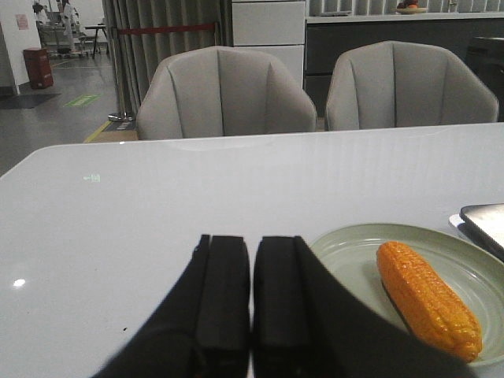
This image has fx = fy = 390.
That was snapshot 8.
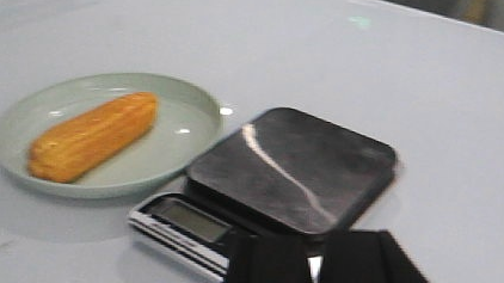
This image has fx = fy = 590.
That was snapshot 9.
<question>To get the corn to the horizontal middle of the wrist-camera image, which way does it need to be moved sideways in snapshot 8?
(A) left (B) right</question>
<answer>(A)</answer>
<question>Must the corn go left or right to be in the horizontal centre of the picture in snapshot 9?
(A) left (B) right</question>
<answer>(B)</answer>
